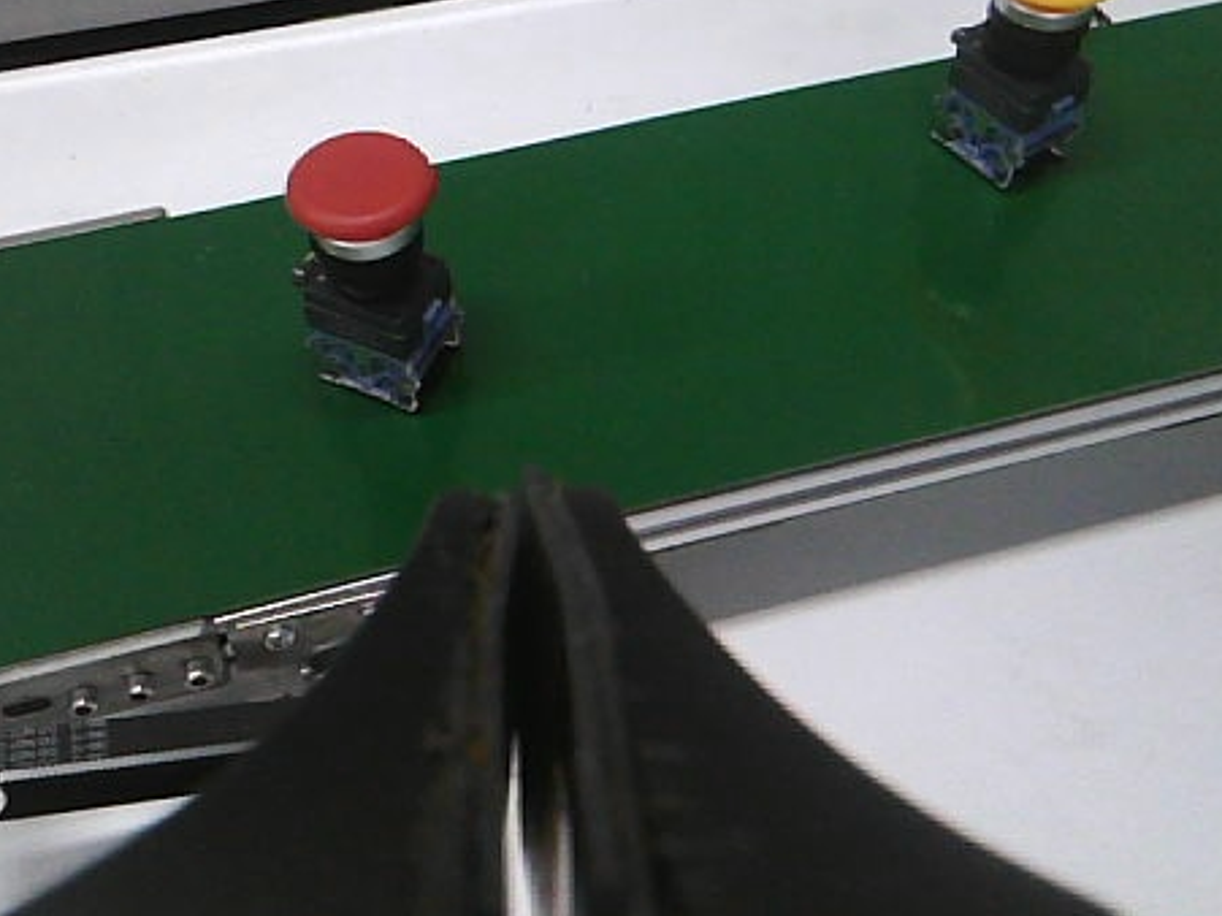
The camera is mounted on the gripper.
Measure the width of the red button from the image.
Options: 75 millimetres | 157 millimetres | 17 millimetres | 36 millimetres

36 millimetres

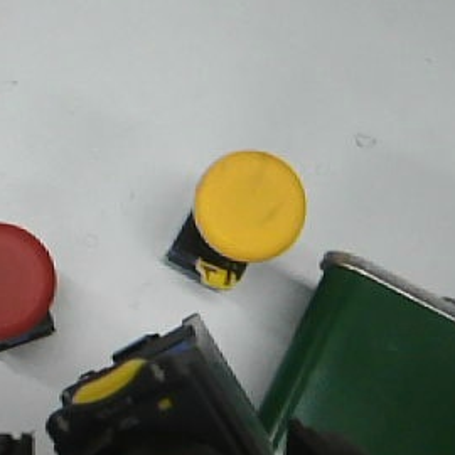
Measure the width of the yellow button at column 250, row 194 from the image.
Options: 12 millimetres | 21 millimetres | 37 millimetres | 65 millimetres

37 millimetres

